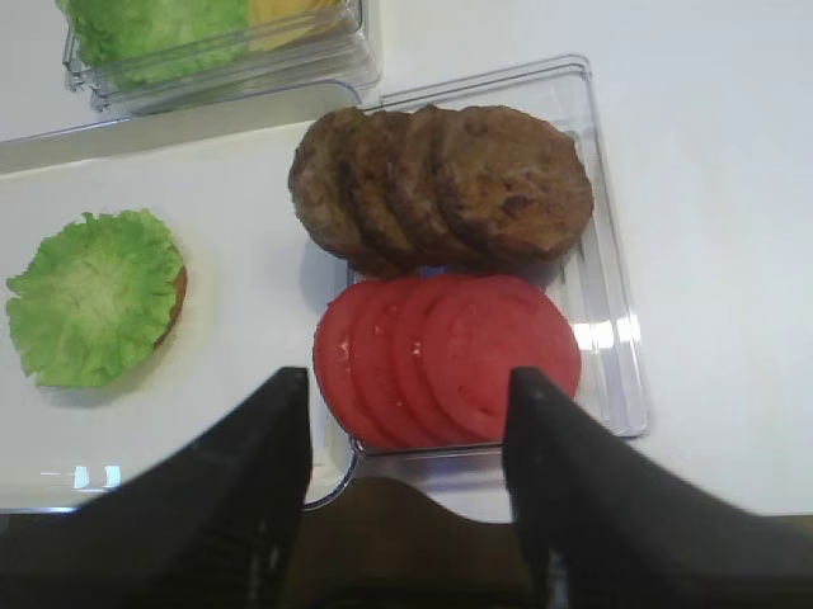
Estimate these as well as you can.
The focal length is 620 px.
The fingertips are 8.0 in off the table.
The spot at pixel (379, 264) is 1.9 in above the table.
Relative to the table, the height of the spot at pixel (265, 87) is 0.9 in.
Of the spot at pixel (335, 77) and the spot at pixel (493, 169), the spot at pixel (335, 77) is lower.
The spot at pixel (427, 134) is 2.3 in above the table.
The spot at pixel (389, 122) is 2.4 in above the table.
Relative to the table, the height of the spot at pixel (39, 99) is 0.0 in.
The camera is 12.7 in above the table.
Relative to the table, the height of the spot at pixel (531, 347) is 0.9 in.
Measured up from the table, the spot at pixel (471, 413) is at 1.6 in.
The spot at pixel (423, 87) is 0.0 in above the table.
